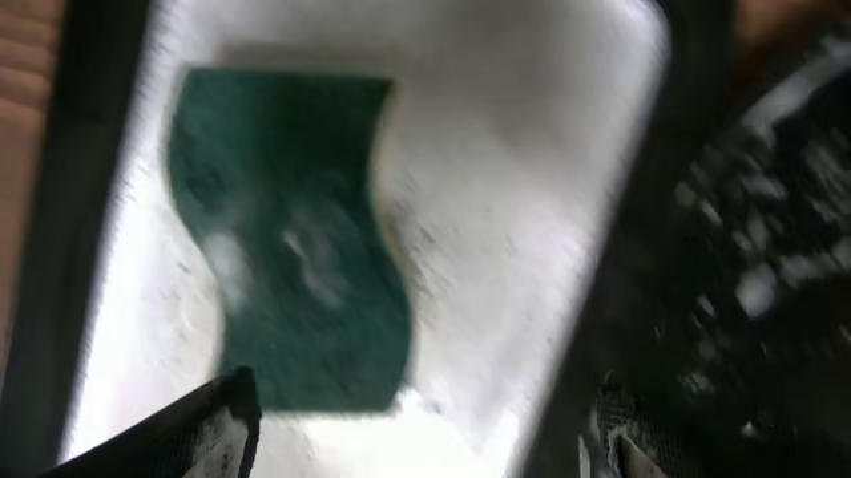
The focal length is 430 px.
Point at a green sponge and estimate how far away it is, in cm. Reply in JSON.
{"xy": [287, 239], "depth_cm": 13.8}
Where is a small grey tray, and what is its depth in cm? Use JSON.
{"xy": [533, 186], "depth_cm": 16.5}
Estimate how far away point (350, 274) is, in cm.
14.1
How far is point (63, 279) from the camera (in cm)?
14.4
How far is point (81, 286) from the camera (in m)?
0.152
